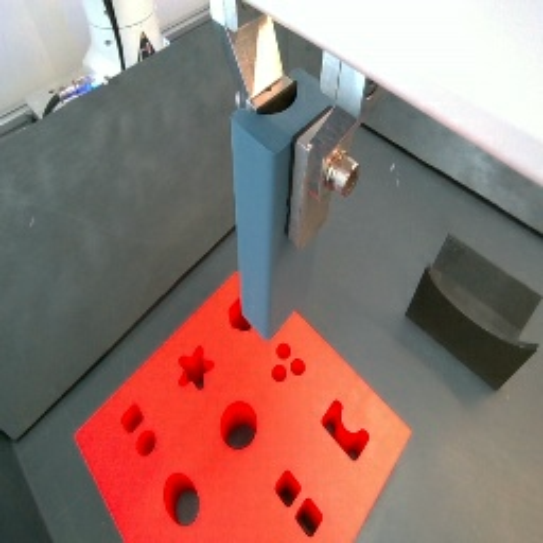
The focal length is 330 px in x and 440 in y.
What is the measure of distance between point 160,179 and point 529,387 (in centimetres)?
46.2

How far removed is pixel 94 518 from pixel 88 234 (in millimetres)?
212

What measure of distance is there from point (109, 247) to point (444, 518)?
39.9cm

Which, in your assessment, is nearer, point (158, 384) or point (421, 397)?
point (158, 384)

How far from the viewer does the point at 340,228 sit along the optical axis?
0.509 m

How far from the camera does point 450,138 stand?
527 mm

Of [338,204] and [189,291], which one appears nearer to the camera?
[189,291]

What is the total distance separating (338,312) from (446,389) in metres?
0.141

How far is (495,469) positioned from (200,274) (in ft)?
1.268

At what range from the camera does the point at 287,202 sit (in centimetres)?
13.9

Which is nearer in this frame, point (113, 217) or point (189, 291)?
point (113, 217)

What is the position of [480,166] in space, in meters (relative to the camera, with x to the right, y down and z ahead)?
(0.338, -0.127, 0.517)

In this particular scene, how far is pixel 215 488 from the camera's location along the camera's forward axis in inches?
11.54

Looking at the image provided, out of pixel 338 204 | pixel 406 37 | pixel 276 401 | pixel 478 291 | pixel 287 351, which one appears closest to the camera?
pixel 406 37

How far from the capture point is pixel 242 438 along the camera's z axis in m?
0.357

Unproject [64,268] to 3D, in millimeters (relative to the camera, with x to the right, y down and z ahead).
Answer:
(-196, -4, 323)

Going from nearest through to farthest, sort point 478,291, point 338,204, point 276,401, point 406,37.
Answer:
point 406,37, point 276,401, point 478,291, point 338,204

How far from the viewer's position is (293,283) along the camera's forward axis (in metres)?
0.185

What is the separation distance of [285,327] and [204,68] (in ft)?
0.748

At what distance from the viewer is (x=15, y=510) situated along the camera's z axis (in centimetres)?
30.0

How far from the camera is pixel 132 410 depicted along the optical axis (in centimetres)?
33.2

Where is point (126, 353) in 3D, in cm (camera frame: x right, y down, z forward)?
(-17.4, 7.4, 41.3)

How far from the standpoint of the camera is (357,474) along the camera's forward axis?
29.8 centimetres
